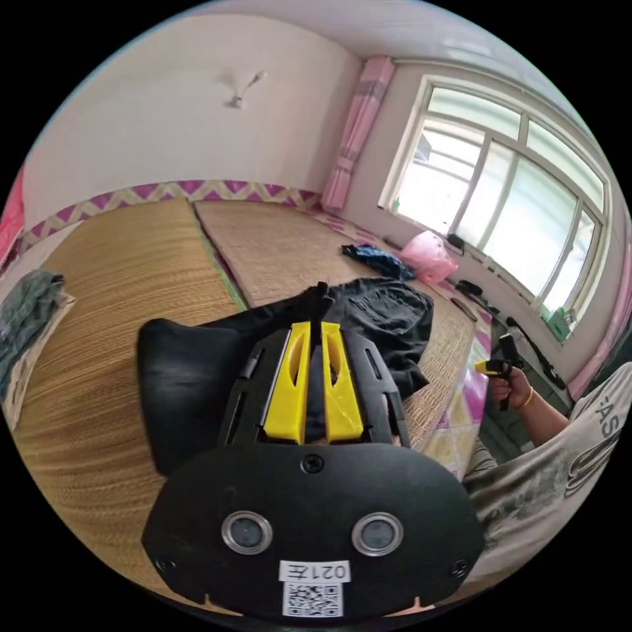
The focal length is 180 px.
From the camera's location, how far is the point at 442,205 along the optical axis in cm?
126.5

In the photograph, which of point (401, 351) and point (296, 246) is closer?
point (401, 351)

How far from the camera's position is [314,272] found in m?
0.619

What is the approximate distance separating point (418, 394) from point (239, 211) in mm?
1410

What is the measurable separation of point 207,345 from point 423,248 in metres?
1.194

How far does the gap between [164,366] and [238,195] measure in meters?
1.862

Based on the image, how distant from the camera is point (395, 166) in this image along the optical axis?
133.7 centimetres

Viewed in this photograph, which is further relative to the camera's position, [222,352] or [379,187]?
[379,187]

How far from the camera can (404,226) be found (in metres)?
1.464

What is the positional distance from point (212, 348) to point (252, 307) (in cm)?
14.4

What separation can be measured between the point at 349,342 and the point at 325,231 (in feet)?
4.075

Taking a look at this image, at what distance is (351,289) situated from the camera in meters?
0.547

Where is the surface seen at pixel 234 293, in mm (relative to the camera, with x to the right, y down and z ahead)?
(-201, -60, 406)

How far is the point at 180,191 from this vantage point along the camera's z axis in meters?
1.076

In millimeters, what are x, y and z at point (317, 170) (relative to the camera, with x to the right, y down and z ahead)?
(-20, -1709, 1705)

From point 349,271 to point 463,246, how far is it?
3.920ft

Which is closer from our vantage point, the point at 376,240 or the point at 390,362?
the point at 390,362

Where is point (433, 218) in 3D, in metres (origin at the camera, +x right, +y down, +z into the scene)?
(1.059, -0.939, 1.365)

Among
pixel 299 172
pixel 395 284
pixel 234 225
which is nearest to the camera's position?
pixel 395 284

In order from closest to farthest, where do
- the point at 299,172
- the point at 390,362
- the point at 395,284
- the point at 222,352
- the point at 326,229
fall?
the point at 222,352
the point at 390,362
the point at 395,284
the point at 326,229
the point at 299,172

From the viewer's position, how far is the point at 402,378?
331 millimetres

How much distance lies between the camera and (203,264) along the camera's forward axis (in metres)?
0.462

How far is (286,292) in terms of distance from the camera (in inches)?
18.77
